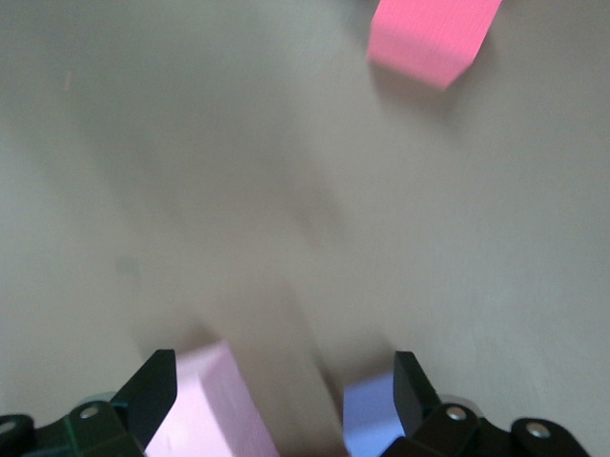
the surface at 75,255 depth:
30.6 centimeters.
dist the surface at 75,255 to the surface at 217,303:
12.7 centimeters.
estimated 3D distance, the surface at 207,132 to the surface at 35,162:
14.9 centimeters.
